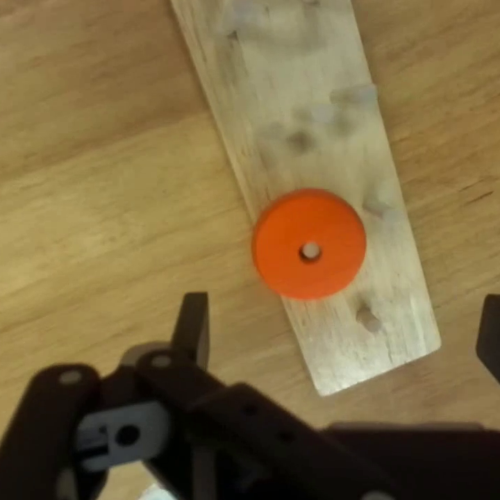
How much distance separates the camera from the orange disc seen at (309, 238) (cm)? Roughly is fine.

18

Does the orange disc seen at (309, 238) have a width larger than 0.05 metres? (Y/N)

N.

